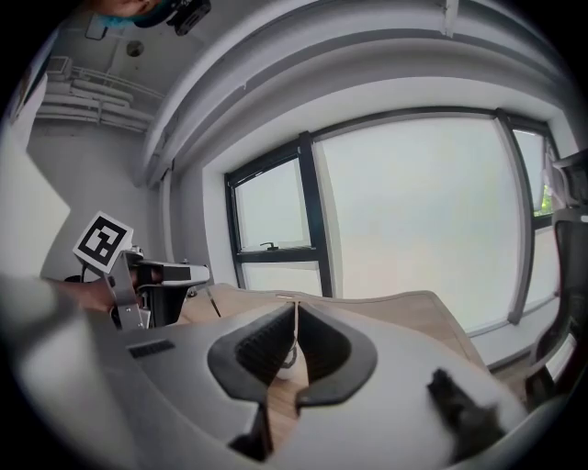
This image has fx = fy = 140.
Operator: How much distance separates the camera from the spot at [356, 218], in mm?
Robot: 895 mm
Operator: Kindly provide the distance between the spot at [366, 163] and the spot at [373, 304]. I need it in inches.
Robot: 33.9 in
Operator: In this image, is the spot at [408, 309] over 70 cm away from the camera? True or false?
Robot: false
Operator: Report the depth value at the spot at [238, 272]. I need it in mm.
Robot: 1340 mm
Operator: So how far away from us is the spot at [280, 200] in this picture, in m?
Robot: 1.145 m
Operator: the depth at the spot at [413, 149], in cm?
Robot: 67.5 cm
